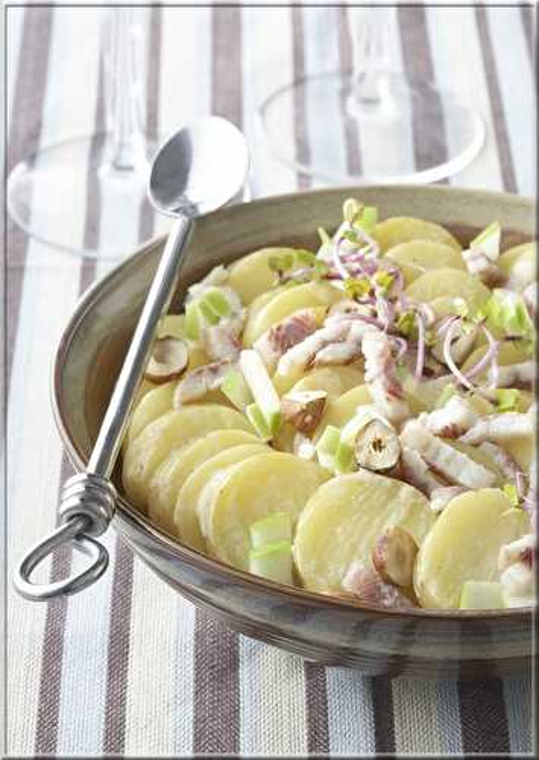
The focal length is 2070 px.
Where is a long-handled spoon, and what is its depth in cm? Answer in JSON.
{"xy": [187, 199], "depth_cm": 68.8}
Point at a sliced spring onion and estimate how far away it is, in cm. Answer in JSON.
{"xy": [261, 388], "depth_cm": 62.5}
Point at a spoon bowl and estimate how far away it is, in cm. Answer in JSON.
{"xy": [198, 167], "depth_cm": 70.2}
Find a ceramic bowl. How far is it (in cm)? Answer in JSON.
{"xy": [236, 587], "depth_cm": 54.4}
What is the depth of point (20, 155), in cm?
90.7
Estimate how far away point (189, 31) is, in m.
0.985
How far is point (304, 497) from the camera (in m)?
0.585
